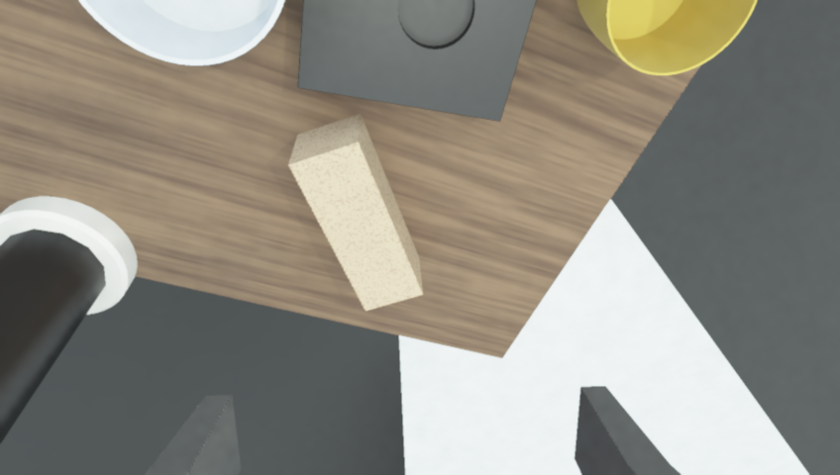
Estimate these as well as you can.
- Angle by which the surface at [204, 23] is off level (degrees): 0 degrees
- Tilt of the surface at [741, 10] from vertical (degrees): 0 degrees
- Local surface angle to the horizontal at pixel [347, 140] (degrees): 90 degrees
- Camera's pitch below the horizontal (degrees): 55 degrees
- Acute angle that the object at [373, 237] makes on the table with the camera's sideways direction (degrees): 72 degrees
